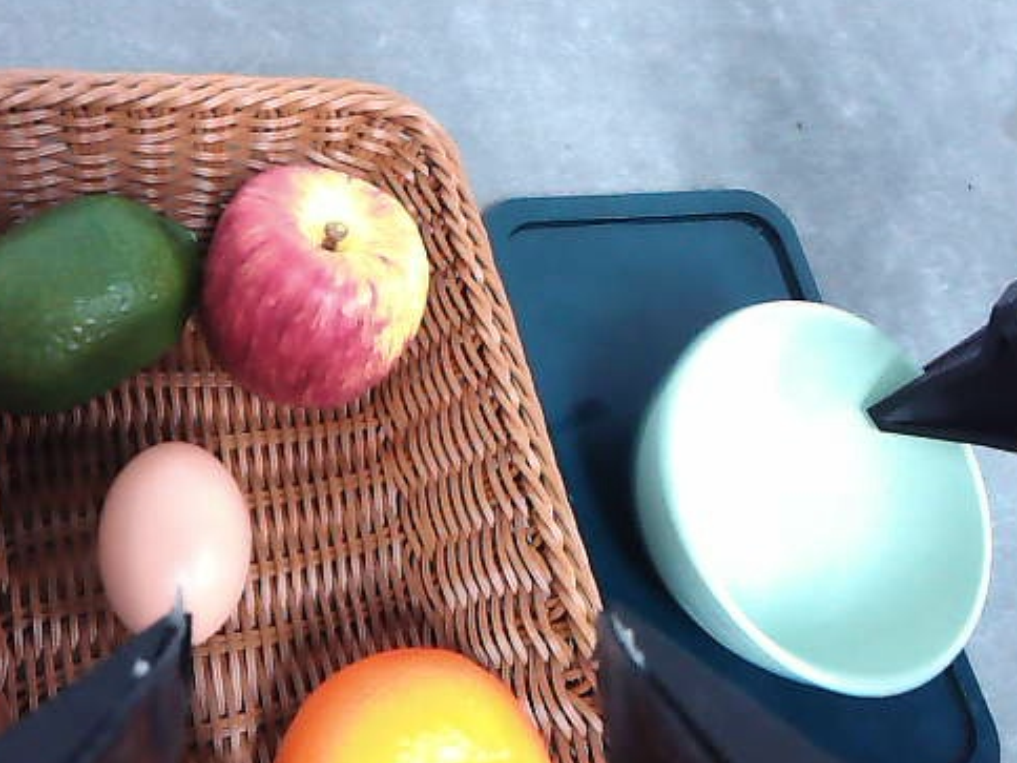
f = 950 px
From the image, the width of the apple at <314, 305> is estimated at 67 mm.
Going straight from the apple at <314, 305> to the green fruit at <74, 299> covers 67 mm.
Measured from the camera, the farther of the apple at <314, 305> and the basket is the basket.
